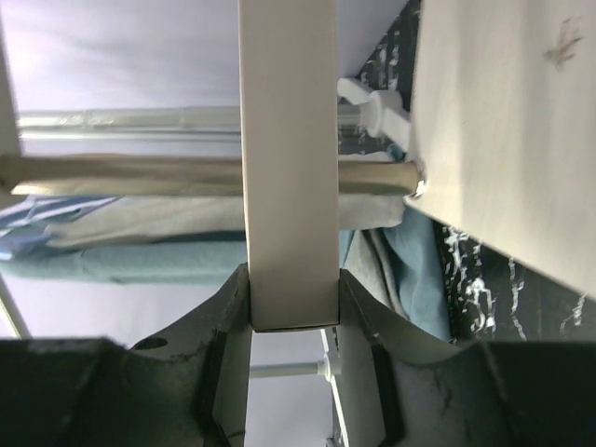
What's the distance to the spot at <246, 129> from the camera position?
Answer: roughly 0.122 meters
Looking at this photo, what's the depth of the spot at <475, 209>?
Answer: roughly 0.196 meters
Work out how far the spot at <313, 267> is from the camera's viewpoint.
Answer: roughly 0.129 meters
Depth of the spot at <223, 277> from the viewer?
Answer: roughly 0.338 meters
